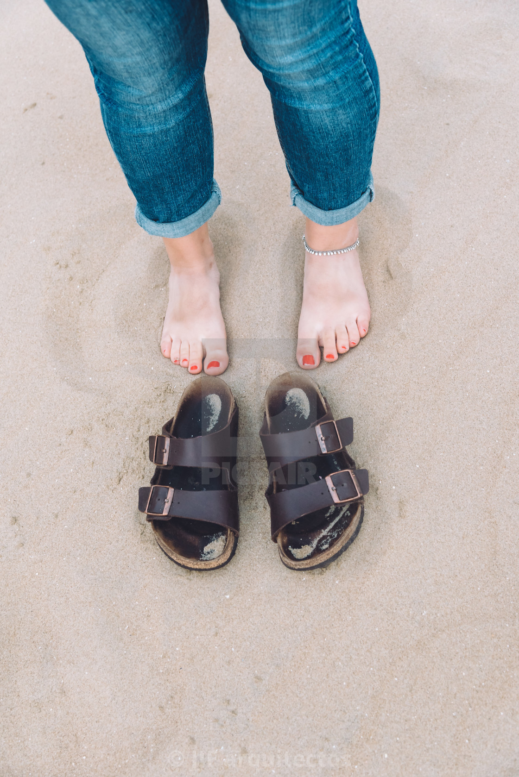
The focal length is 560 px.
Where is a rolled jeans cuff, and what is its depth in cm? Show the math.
Position in the image: (183, 222)
Edge pixels: (146, 231), (221, 200)
Span in the image = sqrt((221 - 146)^2 + (231 - 200)^2) = 81 px
True span: about 9.8 cm
Depth = focal length * true span / span in the image = 560 * 9.8 / 81 = 67.8 cm
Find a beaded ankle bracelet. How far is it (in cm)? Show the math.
Position in the image: (329, 252)
Edge pixels: (305, 248), (356, 246)
Span in the image = sqrt((356 - 305)^2 + (248 - 246)^2) = 51 px
True span: about 6.9 cm
Depth = focal length * true span / span in the image = 560 * 6.9 / 51 = 75.8 cm
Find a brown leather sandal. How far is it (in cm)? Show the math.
Position in the image: (310, 475)
Edge pixels: (294, 372), (324, 565)
Span in the image = sqrt((324 - 294)^2 + (565 - 372)^2) = 195 px
True span: about 23.3 cm
Depth = focal length * true span / span in the image = 560 * 23.3 / 195 = 66.9 cm
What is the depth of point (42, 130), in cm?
99.3
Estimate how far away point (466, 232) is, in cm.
82.3
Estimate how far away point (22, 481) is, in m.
0.753
